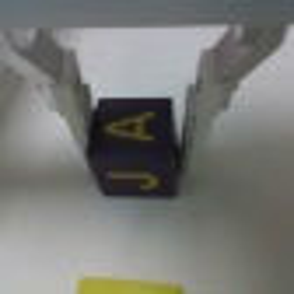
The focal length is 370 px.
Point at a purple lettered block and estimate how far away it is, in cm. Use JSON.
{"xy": [131, 152], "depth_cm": 14.6}
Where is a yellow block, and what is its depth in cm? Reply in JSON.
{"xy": [85, 285], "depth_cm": 11.8}
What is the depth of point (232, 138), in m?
0.19
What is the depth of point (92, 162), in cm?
15.0
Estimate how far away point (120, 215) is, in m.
0.17
